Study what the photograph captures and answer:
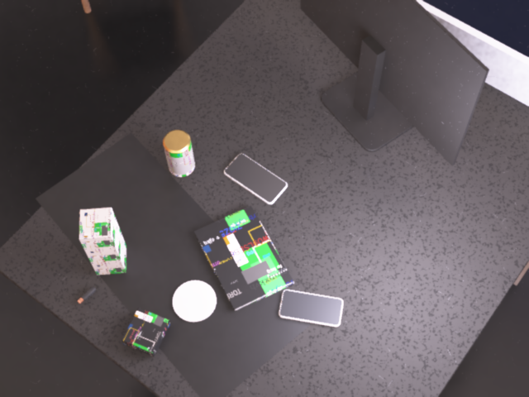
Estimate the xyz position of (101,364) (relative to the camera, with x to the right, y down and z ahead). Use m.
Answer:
(-0.547, 0.555, 2.774)

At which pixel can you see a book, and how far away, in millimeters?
[243,258], 1945 millimeters

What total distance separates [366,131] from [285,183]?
0.836ft

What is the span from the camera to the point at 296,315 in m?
1.883

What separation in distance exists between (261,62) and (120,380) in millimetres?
1195

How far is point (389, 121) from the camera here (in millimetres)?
2124

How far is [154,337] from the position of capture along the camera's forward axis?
6.037 feet

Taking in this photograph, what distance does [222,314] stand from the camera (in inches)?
74.62

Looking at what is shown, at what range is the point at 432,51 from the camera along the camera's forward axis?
173.5 centimetres

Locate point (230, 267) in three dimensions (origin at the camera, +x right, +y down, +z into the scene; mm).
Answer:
(-80, 161, 1934)

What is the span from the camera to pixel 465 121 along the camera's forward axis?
5.824ft

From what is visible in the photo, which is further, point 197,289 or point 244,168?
point 244,168

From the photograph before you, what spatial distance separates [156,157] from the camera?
209.6 cm

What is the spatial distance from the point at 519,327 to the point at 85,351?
147.2 cm

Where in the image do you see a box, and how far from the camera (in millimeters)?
[145,332], 1847 millimeters

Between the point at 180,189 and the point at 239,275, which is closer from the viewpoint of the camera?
the point at 239,275

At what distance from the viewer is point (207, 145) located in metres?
2.110

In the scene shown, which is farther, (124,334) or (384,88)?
(384,88)

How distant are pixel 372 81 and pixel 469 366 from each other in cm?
121.6
